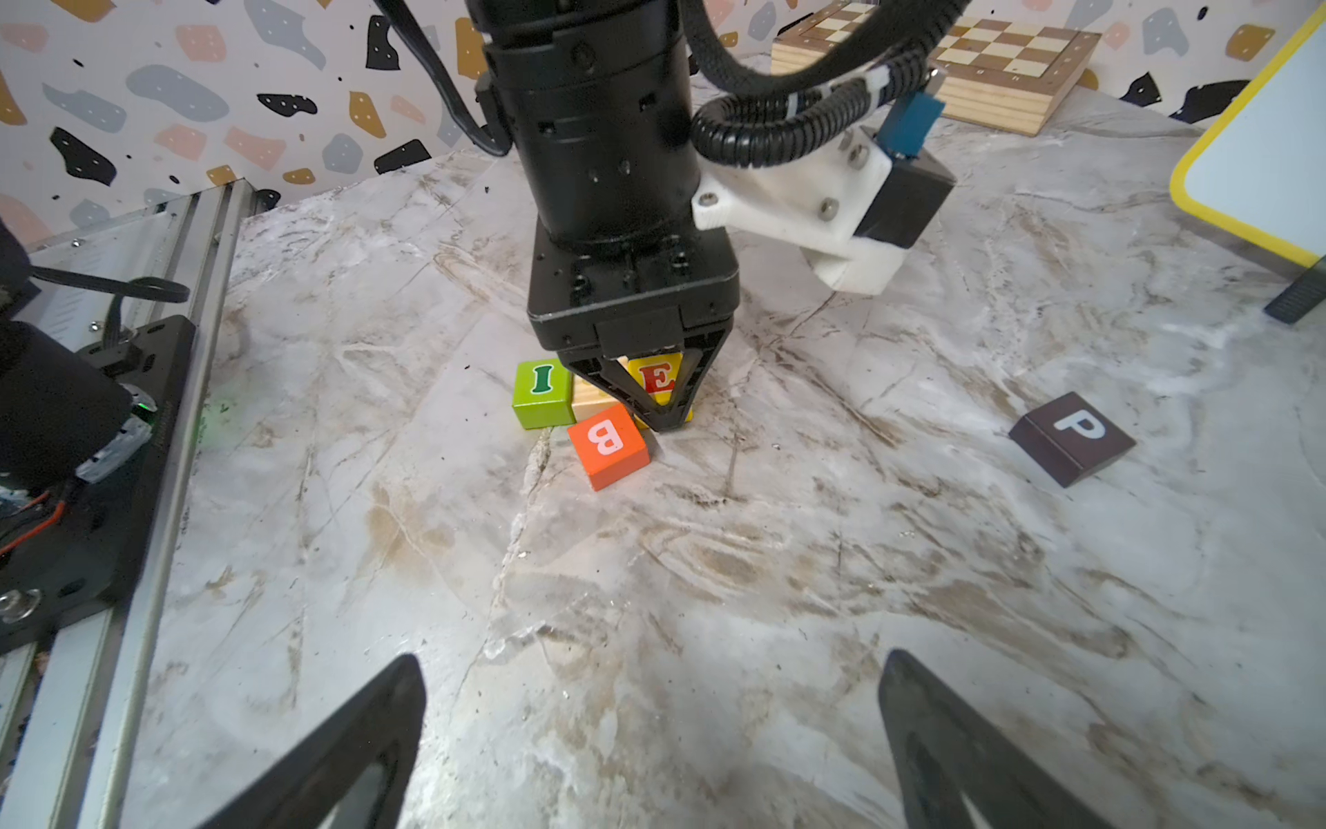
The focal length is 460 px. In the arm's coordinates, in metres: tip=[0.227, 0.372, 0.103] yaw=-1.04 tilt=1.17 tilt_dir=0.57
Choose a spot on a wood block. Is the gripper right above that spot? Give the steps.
Wood block: at (1070, 439)
Where the gripper would land: (676, 740)
Offset right in the picture ≈ 0.169 m
Offset up in the picture ≈ 0.096 m
Picture right, in the arm's axes = (cos(yaw), sin(yaw)) = (cos(-1.04), sin(-1.04)) = (0.506, -0.862)
Picture up, in the arm's axes = (-sin(yaw), cos(yaw)) = (0.862, 0.506)
Move = offset right × picture right + offset up × picture up = 0.169 × (0.506, -0.862) + 0.096 × (0.862, 0.506) = (0.168, -0.097) m
Goal = tip + move = (0.227, 0.372) + (0.168, -0.097) = (0.395, 0.275) m
Length of the move = √(0.168² + (-0.097)²) = 0.194 m
Lined up (within 0.02 m)? 0.194 ≥ 0.02, so no
